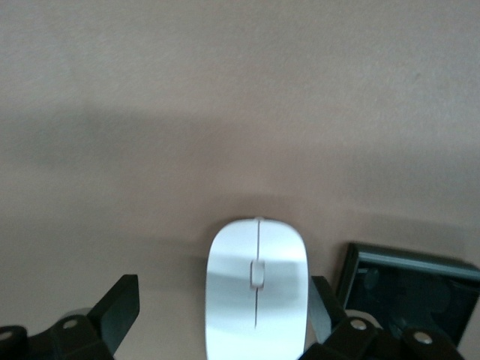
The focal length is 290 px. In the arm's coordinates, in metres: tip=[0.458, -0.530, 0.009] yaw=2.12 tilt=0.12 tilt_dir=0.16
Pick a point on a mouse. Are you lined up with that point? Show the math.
Mouse: pixel (257, 265)
Spot straight below the gripper: (224, 293)
Error right in the image ≈ 0.019 m
Error up in the image ≈ 0.019 m
Image right, in the arm's axes = (cos(yaw), sin(yaw)) = (cos(2.12), sin(2.12)) = (-0.522, 0.853)
Image up, in the arm's axes = (-sin(yaw), cos(yaw)) = (-0.853, -0.522)
Move = error right × image right + error up × image up = 0.019 × (-0.522, 0.853) + 0.019 × (-0.853, -0.522) = (-0.026, 0.006) m
New position = tip + move = (0.458, -0.530) + (-0.026, 0.006) = (0.432, -0.524) m
Distance to move = √((-0.026)² + 0.006²) = 0.027 m
Lined up (within 0.02 m)? 0.027 ≥ 0.02, so no
